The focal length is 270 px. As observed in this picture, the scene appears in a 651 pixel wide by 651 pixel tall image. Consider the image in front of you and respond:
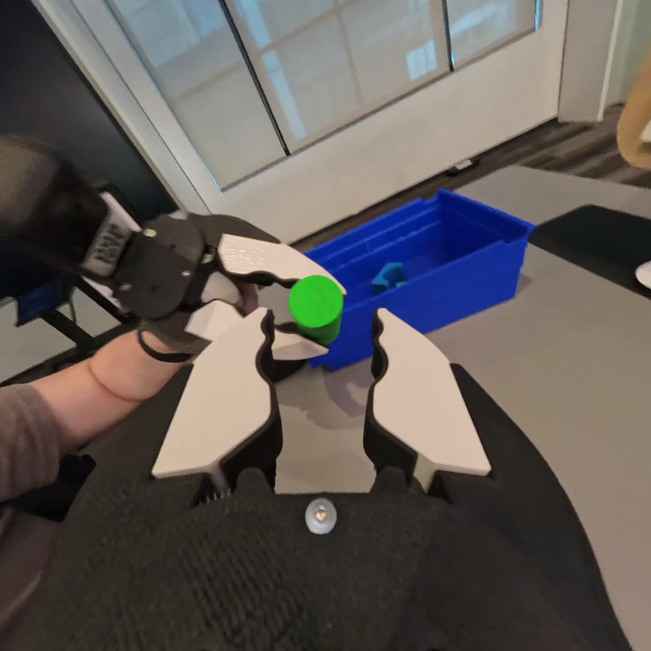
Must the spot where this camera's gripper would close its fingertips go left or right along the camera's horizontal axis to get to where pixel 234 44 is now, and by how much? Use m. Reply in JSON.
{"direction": "left", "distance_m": 0.681}

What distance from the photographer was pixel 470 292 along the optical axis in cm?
33.6

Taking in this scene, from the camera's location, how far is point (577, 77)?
229.2 centimetres

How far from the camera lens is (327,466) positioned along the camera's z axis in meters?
0.297

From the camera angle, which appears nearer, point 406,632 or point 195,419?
point 406,632

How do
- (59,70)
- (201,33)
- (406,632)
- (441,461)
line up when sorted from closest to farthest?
(406,632), (441,461), (59,70), (201,33)

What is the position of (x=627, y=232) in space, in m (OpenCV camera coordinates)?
(0.404, -0.125, 0.366)

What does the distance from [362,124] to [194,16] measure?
140.8 centimetres

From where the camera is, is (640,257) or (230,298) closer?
(230,298)

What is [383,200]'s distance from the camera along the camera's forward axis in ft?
9.335

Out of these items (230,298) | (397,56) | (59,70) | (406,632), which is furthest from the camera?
(397,56)

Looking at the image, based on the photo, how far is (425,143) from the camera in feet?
8.368

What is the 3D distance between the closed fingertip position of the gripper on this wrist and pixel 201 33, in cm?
296.1

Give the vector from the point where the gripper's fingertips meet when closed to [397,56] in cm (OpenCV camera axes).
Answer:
(58.8, -219.3, 209.1)

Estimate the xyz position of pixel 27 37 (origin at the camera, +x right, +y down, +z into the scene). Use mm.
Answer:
(-947, -915, 868)

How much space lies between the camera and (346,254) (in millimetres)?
492

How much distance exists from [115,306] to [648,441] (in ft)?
3.336

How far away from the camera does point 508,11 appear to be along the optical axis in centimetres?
217.8

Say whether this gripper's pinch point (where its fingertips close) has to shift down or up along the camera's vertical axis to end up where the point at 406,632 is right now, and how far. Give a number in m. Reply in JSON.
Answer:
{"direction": "down", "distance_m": 0.050}

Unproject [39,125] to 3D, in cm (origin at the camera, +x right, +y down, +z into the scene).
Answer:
(-102.7, -71.7, 98.2)

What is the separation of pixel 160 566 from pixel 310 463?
0.288m

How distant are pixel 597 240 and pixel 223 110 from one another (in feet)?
9.148

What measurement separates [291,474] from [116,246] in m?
0.273

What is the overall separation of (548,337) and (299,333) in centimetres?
29.5

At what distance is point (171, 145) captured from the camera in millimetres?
2295

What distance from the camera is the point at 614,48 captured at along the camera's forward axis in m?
2.015

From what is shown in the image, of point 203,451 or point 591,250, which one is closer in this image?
point 203,451
